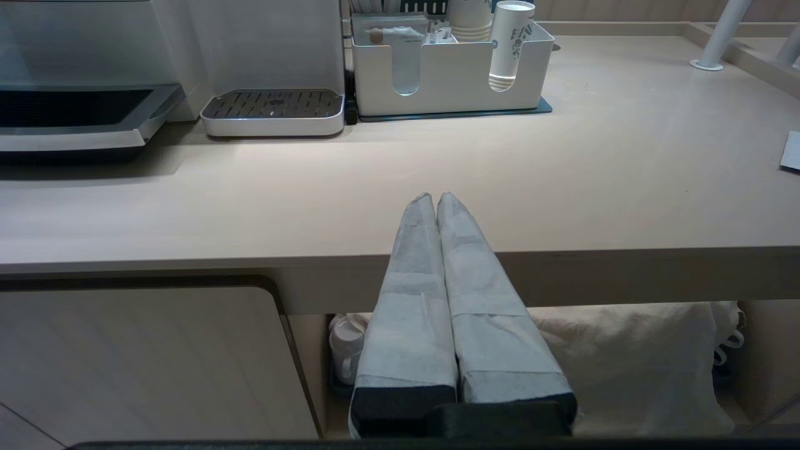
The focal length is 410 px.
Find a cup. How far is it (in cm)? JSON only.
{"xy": [473, 22], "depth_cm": 57.8}
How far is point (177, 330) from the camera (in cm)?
45.5
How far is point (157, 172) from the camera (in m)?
0.493
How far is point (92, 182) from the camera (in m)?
0.475
